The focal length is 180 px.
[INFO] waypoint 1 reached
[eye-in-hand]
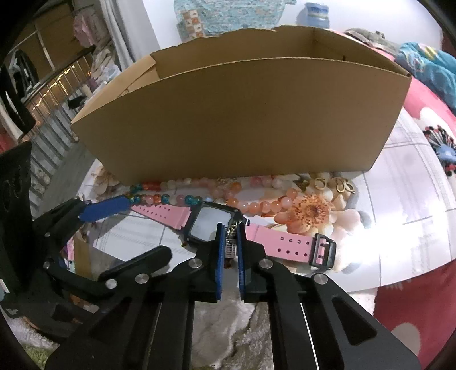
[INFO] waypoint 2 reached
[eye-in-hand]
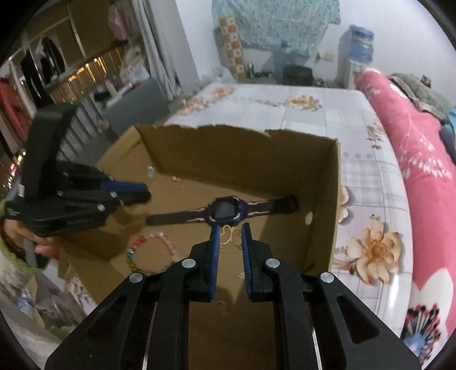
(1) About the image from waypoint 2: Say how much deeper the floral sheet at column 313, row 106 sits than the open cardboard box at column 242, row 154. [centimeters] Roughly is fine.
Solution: 17 cm.
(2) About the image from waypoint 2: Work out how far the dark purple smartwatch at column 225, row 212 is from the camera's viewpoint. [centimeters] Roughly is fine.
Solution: 23 cm.
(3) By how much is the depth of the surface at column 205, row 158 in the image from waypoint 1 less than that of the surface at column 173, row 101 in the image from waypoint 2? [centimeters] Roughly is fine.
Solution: 148 cm.
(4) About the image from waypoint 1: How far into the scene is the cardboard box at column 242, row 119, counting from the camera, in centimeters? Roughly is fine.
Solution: 11 cm.
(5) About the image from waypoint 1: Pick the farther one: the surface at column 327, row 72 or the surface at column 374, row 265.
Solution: The surface at column 374, row 265.
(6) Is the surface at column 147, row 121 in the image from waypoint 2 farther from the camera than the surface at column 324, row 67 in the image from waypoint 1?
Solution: Yep.
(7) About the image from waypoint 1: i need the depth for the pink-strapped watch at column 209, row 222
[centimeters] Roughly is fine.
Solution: 14 cm.
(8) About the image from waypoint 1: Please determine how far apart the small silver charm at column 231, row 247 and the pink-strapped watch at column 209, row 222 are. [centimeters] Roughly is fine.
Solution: 3 cm.
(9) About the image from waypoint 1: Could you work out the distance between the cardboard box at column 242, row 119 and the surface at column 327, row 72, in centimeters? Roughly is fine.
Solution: 6 cm.
